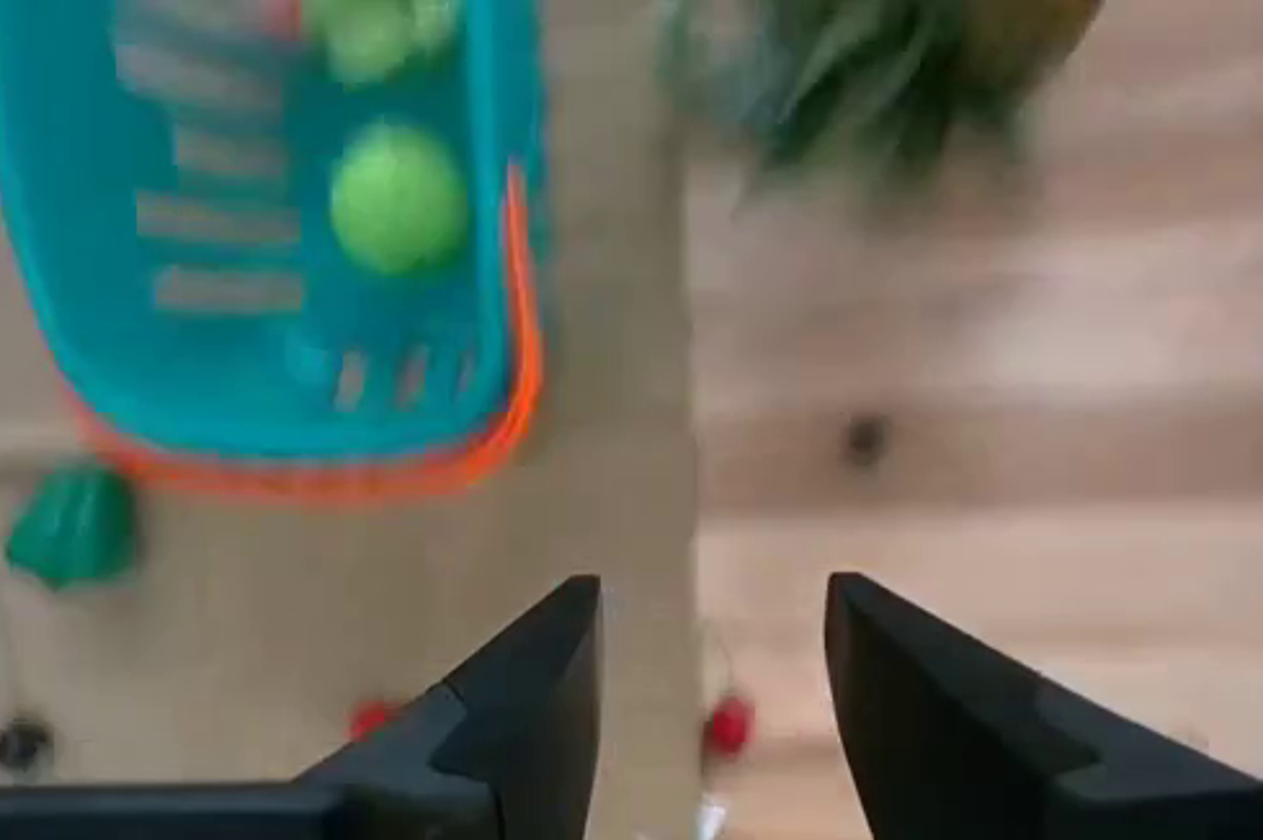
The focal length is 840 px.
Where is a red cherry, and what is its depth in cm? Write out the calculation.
Pixel: (730, 717)
Endpoints: (716, 754), (743, 698)
Size in pixels = sqrt((743 - 716)^2 + (754 - 698)^2) = 62 px
Actual size: about 2.6 cm
Depth = focal length * actual size / size in pixels = 840 * 2.6 / 62 = 35.2 cm
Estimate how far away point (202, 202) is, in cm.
32.4
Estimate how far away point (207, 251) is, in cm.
32.7
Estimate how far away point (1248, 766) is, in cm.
31.2
